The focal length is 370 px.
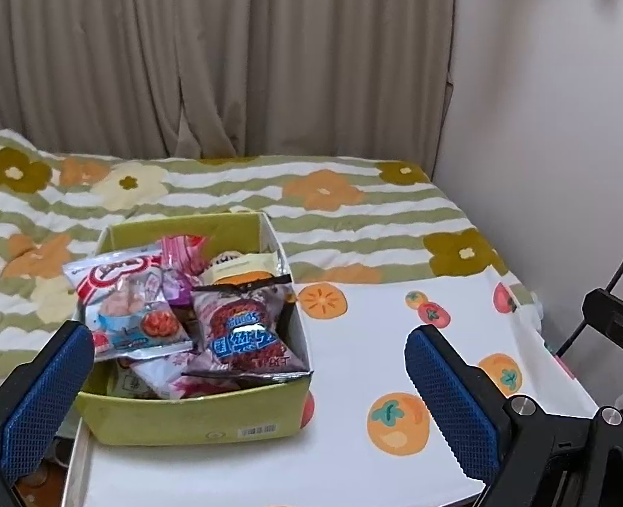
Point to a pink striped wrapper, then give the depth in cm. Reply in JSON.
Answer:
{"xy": [185, 250], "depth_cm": 49.5}

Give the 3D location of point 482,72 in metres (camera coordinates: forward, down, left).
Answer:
(1.307, -0.722, -0.745)

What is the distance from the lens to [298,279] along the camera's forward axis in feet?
3.10

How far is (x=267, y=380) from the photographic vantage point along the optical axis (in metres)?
0.34

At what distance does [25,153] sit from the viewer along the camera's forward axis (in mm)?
1111

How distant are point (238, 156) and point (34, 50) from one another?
3.526 ft

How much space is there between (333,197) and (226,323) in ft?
3.37

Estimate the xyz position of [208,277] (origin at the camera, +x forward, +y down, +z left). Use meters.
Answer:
(0.457, 0.031, 0.130)

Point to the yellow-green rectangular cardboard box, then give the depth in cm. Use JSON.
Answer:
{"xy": [191, 419], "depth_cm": 32.9}

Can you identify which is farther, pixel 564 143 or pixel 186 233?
pixel 564 143

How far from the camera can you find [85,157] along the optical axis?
137.3cm

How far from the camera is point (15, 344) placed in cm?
60.4

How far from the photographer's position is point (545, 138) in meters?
1.04

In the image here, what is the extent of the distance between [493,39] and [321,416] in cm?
147.5

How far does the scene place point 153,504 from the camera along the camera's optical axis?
301 millimetres

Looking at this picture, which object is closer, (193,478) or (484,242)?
(193,478)

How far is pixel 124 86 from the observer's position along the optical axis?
4.421ft

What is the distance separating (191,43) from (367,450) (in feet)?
4.70

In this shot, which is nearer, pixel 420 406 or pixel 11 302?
pixel 420 406
